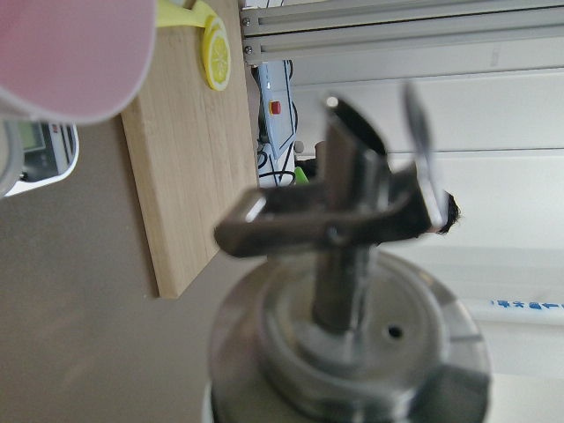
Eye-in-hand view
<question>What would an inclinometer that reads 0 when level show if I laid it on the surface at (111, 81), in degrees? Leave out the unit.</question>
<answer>63</answer>
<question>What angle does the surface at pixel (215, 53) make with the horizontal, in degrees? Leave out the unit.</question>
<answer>7</answer>
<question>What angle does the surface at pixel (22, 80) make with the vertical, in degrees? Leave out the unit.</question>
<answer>7</answer>
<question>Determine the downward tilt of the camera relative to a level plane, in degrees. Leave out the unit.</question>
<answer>14</answer>
